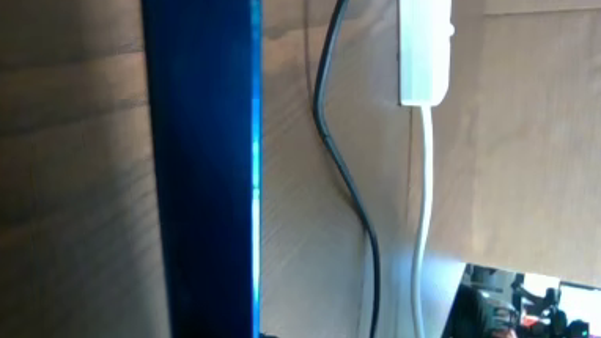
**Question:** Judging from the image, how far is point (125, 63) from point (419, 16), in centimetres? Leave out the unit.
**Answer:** 28

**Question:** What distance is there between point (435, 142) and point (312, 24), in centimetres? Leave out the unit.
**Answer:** 32

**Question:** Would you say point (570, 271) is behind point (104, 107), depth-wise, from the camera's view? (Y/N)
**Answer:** Y

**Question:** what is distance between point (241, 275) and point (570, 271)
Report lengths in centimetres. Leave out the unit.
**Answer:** 92

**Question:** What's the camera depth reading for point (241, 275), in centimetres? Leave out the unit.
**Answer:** 6

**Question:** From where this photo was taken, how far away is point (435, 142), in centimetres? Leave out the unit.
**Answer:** 54

